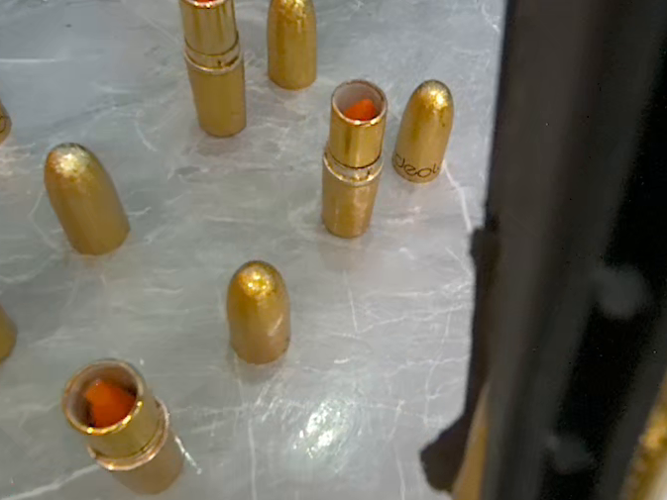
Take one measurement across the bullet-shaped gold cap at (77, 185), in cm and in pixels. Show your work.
Real size ≈ 3.8 cm
Edge pixels: (57, 145), (110, 251)
Size in pixels = √((110 - 57)² + (251 - 145)²) = 119 px
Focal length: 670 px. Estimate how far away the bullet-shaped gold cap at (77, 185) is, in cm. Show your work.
Distance from the camera = focal length × real size / size in pixels = 670 × 3.8 / 119 = 21.4 cm
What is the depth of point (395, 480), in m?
0.204
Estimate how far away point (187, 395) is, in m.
0.205
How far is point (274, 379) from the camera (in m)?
0.211
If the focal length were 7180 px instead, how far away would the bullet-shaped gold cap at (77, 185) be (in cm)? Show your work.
Distance from the camera = focal length × real size / size in pixels = 7180 × 3.8 / 119 = 229.3 cm
